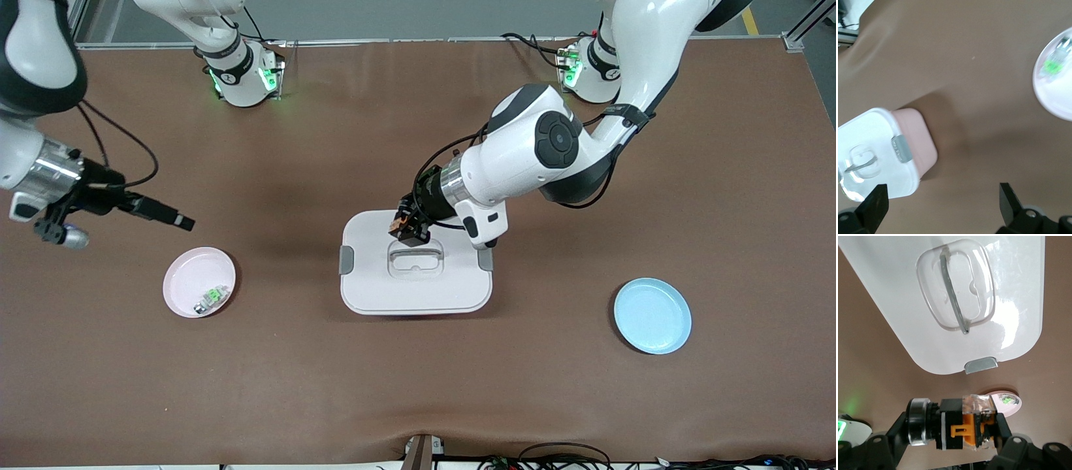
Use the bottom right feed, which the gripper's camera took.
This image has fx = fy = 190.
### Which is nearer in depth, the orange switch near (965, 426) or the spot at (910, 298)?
The orange switch near (965, 426)

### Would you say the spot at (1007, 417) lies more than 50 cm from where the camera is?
Yes

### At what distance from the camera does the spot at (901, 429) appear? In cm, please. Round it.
Around 13 cm

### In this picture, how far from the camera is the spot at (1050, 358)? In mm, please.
Around 578 mm

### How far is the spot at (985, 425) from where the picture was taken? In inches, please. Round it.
Around 5 in

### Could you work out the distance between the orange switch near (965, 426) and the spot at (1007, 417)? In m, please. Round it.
Around 0.76 m

